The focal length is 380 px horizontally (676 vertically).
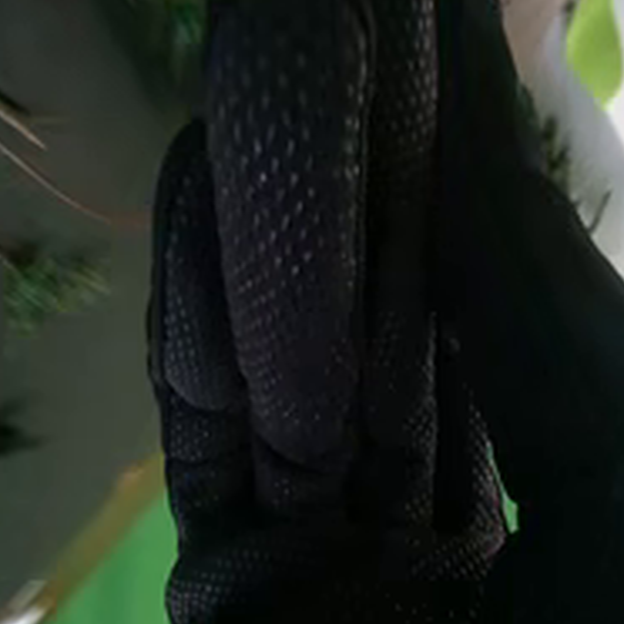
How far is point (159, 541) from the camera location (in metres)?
1.276

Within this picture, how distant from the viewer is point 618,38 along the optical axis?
223.9 centimetres

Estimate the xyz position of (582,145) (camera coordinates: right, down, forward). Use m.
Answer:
(1.917, -0.663, 2.580)

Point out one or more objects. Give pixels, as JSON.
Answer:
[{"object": "sprig", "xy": [55, 286]}]

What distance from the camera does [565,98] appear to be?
2574mm

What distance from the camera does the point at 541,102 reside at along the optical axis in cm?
271.3

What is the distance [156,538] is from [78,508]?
107.5 cm

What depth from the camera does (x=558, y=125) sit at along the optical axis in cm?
266.5

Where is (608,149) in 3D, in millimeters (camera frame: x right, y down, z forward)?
(2013, -621, 2454)

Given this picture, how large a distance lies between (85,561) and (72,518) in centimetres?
11.5

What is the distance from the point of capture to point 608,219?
2.580m

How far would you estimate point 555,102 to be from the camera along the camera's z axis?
2.639m

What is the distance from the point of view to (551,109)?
105.05 inches
